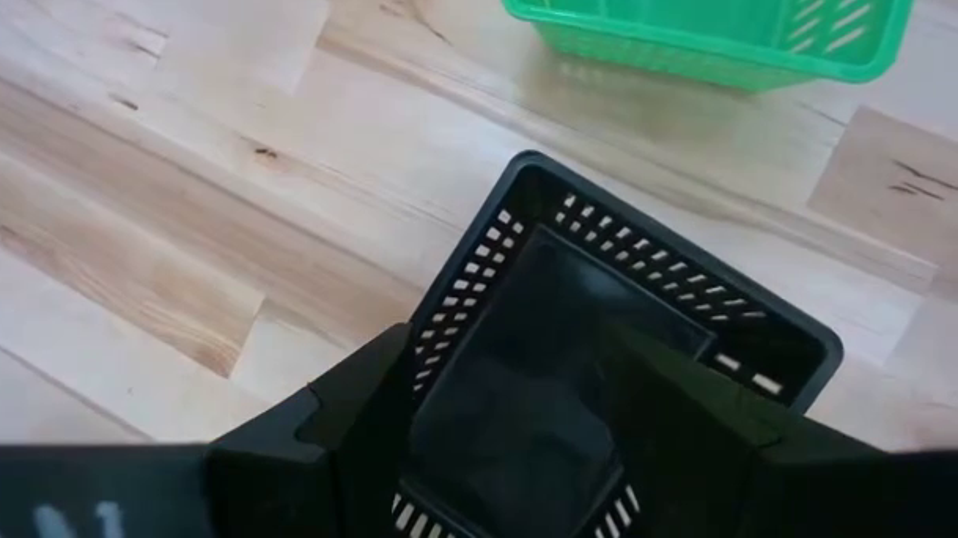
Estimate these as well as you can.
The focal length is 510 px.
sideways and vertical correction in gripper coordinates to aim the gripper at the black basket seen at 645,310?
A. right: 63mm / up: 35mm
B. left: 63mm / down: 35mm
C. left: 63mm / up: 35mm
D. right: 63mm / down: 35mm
D.
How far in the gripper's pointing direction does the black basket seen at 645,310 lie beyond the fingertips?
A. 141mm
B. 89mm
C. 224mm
B.
